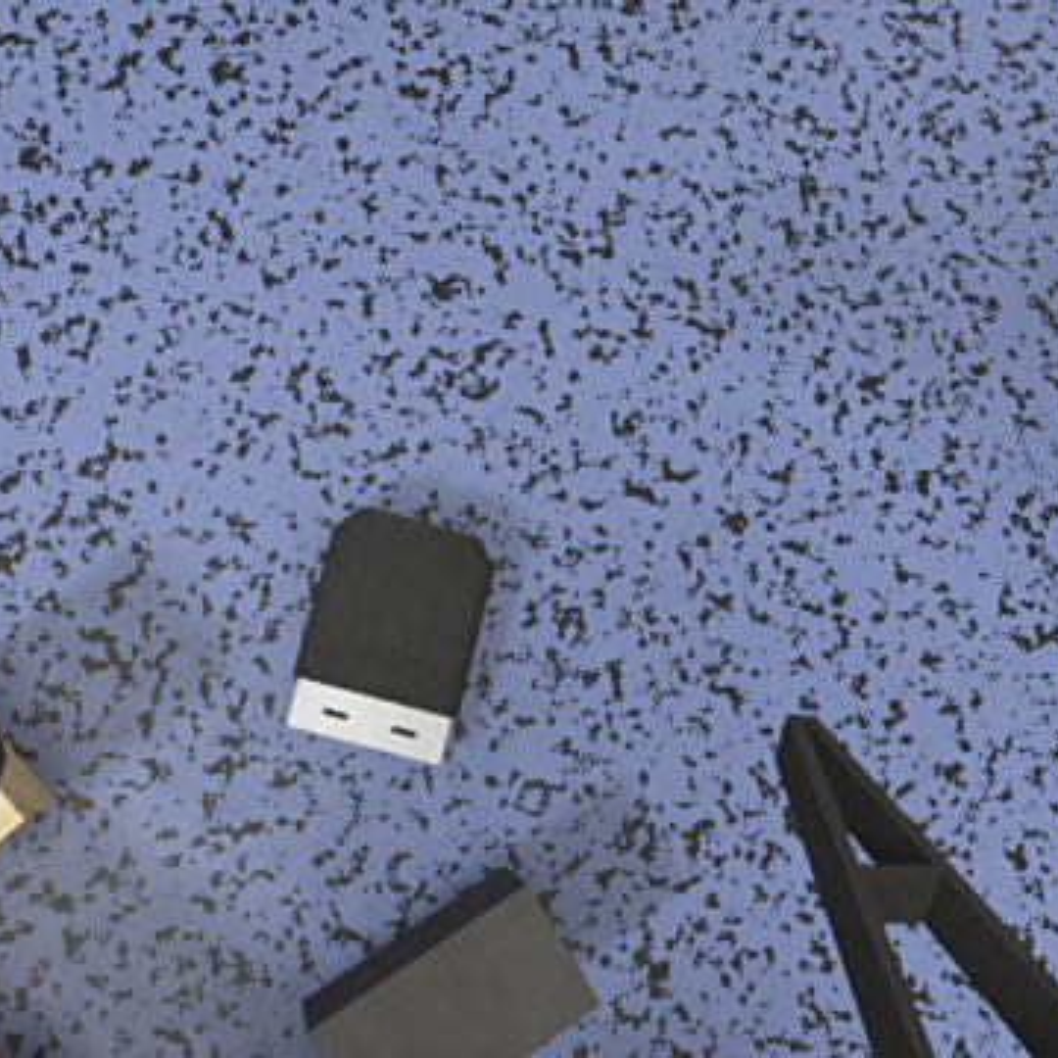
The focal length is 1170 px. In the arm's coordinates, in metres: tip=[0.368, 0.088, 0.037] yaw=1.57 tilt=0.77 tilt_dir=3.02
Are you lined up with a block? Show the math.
Block: at (456, 985)
Spot straight below the gripper: (328, 707)
Gap right in the image ≈ 0.024 m
Gap up in the image ≈ -0.053 m
Image right, in the arm's axes = (cos(yaw), sin(yaw)) = (cos(1.57), sin(1.57)) = (0.001, 1.000)
Image up, in the arm's axes = (-sin(yaw), cos(yaw)) = (-1.000, 0.001)
Move = gap right * image right + gap up * image up = 0.024 * (0.001, 1.000) + (-0.053) * (-1.000, 0.001) = (0.053, 0.024) m
Goal = tip + move = (0.368, 0.088) + (0.053, 0.024) = (0.421, 0.112) m
Distance to move = sqrt(0.053^2 + 0.024^2) = 0.058 m
Lined up (within 0.02 m)? 0.058 >= 0.02, so no
